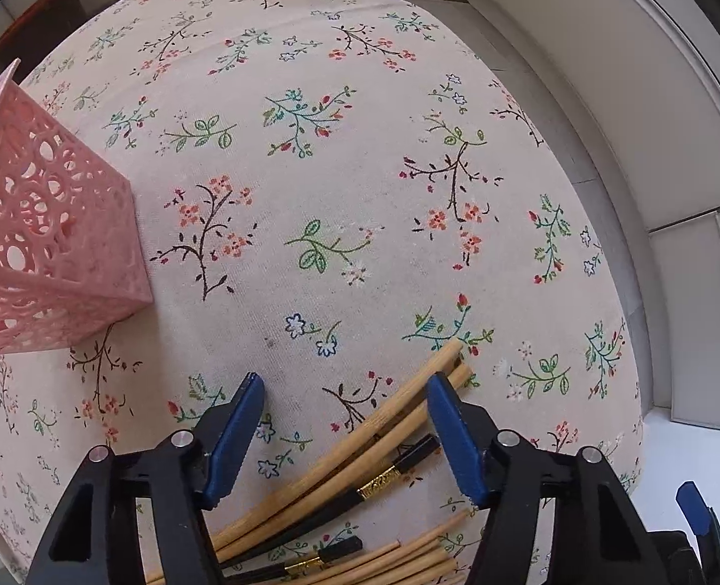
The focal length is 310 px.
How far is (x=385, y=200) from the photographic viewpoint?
13.5 cm

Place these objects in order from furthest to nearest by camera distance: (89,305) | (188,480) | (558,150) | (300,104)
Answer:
(558,150), (300,104), (89,305), (188,480)

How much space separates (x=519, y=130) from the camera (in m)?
0.153

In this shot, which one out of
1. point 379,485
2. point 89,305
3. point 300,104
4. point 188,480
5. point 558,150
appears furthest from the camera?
point 558,150

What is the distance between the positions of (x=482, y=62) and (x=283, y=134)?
15.3 centimetres

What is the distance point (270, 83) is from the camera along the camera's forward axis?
0.447ft

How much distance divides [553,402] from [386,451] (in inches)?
3.79

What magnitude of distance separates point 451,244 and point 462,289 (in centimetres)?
2.1

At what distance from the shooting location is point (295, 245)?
12.7cm

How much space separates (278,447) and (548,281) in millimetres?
155

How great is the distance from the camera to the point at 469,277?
5.35 inches

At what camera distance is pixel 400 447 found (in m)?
0.123

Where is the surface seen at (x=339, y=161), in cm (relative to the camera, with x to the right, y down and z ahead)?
(-0.9, -6.1, 13.5)

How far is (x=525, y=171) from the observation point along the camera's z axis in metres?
0.149

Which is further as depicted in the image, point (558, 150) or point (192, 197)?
point (558, 150)

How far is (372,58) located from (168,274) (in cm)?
16.5

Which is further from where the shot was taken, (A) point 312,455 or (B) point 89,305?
(A) point 312,455

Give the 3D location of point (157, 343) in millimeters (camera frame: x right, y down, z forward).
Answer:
(-90, 22, 114)

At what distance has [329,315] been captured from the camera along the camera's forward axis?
12.6 centimetres

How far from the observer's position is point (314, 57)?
0.466 feet

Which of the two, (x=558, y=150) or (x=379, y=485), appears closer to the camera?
(x=379, y=485)

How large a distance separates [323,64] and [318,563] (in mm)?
270

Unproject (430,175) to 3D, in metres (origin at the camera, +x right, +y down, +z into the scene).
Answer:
(0.035, -0.057, 0.140)
